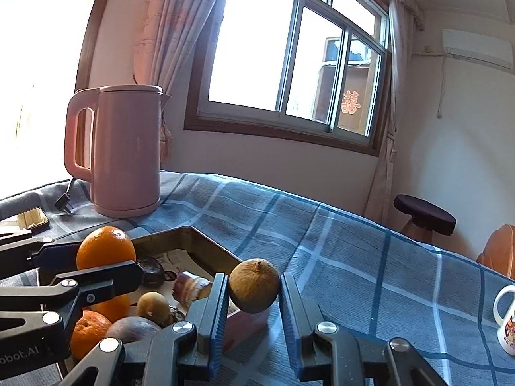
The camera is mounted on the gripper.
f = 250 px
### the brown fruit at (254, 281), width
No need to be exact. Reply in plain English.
Around 2 cm across.

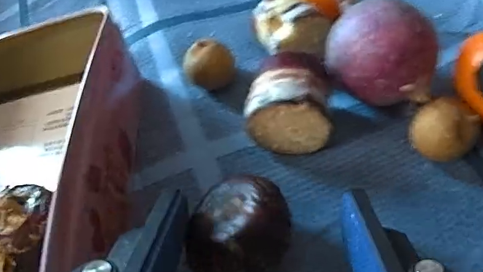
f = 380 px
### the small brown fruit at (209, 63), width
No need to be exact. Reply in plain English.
Around 3 cm across.

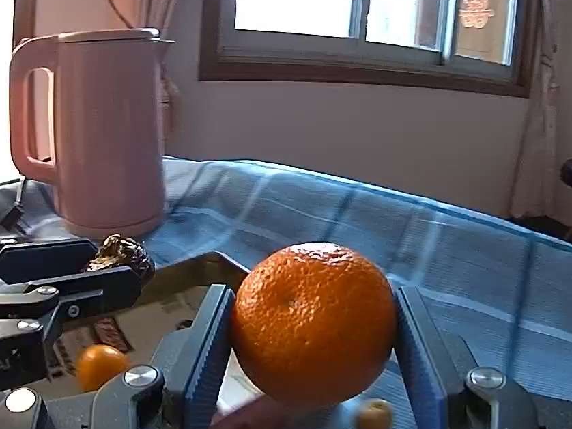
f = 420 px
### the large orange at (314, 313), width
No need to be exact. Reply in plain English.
Around 4 cm across.

